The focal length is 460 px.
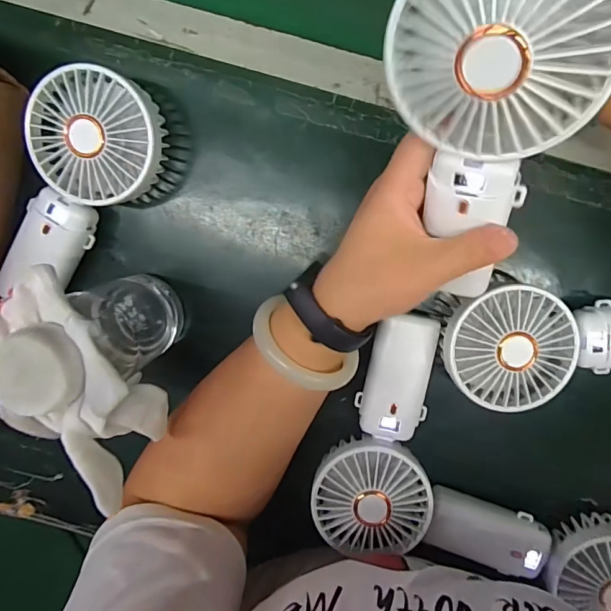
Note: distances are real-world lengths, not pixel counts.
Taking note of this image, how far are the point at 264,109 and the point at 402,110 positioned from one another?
14.8 cm

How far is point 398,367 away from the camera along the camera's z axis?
1.104ft

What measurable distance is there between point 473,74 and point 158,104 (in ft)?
0.769

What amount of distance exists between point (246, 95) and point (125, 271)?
167mm

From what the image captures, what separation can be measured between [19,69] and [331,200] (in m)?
0.240

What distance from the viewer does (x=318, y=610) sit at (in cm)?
24.3

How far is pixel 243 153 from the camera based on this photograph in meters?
0.334

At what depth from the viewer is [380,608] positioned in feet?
0.788

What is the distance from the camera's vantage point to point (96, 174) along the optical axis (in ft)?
0.999

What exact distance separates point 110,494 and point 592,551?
0.333 m

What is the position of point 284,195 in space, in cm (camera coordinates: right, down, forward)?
(-1.5, -8.3, 34.0)

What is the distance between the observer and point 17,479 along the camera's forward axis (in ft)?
1.302

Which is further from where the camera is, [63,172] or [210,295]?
[210,295]

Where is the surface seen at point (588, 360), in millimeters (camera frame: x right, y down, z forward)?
(198, 38, 317)

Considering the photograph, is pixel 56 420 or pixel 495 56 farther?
pixel 56 420

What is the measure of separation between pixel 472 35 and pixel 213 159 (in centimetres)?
21.8

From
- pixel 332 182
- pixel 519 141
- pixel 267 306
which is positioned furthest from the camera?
pixel 332 182

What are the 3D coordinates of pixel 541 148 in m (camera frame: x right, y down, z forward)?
(0.101, -0.068, 0.192)

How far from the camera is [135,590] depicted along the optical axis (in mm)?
245

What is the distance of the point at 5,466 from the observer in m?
0.390

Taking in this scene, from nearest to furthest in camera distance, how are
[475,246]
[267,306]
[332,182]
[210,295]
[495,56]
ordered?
[495,56]
[475,246]
[267,306]
[332,182]
[210,295]

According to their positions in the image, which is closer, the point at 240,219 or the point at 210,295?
the point at 240,219

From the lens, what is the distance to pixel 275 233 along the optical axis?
348 mm
